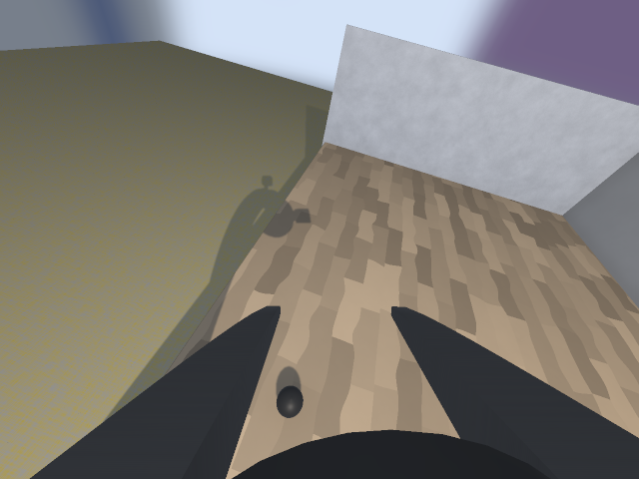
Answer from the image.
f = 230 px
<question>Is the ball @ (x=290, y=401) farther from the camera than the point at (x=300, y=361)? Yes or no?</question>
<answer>no</answer>
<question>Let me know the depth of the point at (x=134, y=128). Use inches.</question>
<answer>80.3</answer>
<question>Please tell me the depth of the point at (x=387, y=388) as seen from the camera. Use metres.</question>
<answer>0.404</answer>
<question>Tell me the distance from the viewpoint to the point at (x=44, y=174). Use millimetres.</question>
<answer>1460</answer>
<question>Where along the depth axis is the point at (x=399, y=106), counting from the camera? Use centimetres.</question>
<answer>90.4</answer>
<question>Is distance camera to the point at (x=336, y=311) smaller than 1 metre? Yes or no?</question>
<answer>yes</answer>
